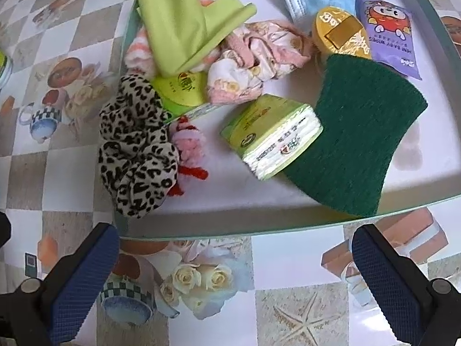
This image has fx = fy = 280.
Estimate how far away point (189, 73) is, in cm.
21.2
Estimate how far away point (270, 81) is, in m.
0.229
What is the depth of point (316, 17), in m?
0.186
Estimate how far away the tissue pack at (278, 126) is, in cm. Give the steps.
Physical size ≈ 4.6 cm
Edge pixels: (241, 159), (305, 103)
Size in pixels = √((305 − 241)² + (159 − 103)²) = 85 px
Depth = focal length × physical size / size in pixels = 280 × 4.6 / 85 = 15.2 cm
